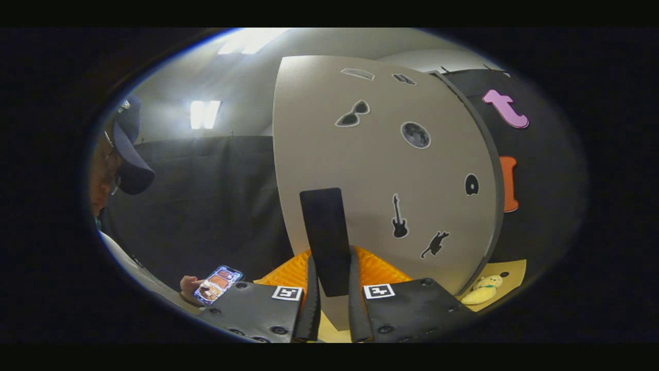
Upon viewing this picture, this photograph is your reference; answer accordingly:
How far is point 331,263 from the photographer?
120 mm

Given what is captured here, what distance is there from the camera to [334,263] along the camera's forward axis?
0.395 feet

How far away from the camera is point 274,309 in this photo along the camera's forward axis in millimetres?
55

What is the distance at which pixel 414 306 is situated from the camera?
0.05 meters
